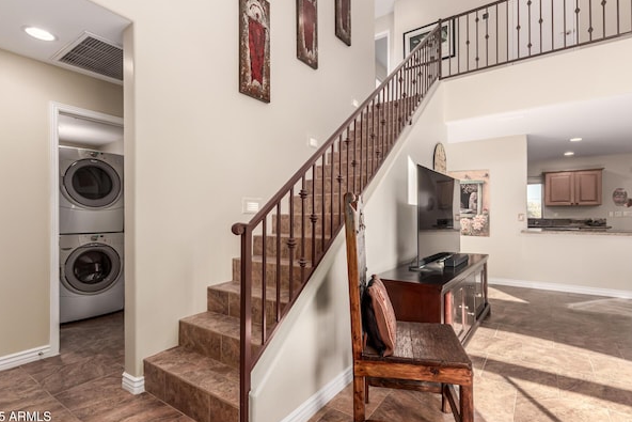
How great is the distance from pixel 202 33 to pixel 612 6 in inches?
252

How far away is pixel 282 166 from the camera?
3379 millimetres

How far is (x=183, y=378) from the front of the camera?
6.29 ft

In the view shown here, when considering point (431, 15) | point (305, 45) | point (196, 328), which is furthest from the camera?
point (431, 15)

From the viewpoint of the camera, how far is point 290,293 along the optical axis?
6.39ft

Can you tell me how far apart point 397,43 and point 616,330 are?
5.97 meters

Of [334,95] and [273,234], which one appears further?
[334,95]

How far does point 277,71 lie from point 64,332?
336 cm

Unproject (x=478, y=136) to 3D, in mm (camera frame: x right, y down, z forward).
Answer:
(2654, -1218, 5291)

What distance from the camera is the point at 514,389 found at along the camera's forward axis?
2234mm

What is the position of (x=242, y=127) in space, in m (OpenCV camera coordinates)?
(-0.66, -0.75, 2.92)

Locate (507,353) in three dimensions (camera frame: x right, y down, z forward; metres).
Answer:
(1.66, 1.23, 2.83)

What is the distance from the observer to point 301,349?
1.89 meters

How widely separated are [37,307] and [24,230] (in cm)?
64

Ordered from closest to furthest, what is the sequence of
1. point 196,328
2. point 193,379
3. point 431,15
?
1. point 193,379
2. point 196,328
3. point 431,15

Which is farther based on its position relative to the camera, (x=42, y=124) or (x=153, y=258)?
(x=42, y=124)

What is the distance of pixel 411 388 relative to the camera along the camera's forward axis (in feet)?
5.98

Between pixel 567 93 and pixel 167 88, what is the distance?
419 centimetres

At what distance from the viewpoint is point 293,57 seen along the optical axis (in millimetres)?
3478

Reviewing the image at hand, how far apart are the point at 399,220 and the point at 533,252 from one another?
360 centimetres

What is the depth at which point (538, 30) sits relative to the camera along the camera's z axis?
5.65m

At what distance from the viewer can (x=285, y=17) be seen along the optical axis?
11.1ft

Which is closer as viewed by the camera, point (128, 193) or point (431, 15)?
point (128, 193)
